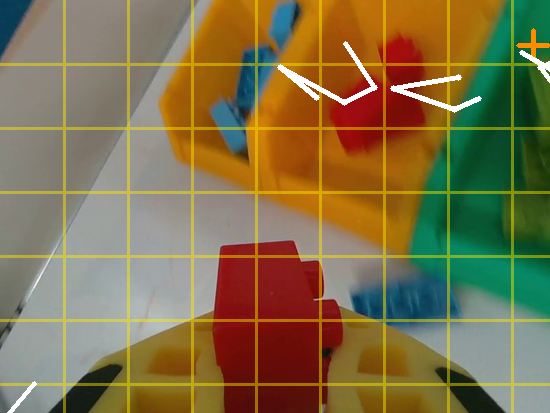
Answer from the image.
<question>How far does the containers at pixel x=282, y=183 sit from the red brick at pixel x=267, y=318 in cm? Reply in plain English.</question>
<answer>My estimate is 21 cm.</answer>
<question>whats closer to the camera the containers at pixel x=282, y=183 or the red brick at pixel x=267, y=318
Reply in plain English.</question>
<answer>The red brick, I think.</answer>
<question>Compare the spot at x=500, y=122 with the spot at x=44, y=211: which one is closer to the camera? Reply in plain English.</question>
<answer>The spot at x=500, y=122 is the nearer one.</answer>
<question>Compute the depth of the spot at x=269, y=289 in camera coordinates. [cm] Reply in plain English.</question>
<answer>Depth: 7 cm.</answer>
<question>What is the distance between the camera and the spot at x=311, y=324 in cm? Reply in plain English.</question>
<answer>I'd estimate 6 cm.</answer>
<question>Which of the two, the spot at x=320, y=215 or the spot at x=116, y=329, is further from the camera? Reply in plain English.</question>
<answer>The farther one is the spot at x=116, y=329.</answer>
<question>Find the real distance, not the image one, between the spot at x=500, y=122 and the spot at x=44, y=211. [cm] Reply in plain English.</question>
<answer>The distance is about 57 cm.</answer>
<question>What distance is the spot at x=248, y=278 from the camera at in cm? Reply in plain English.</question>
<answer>Somewhere near 7 cm.</answer>
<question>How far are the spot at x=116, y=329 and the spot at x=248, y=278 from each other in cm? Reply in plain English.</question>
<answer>Best guess: 35 cm.</answer>
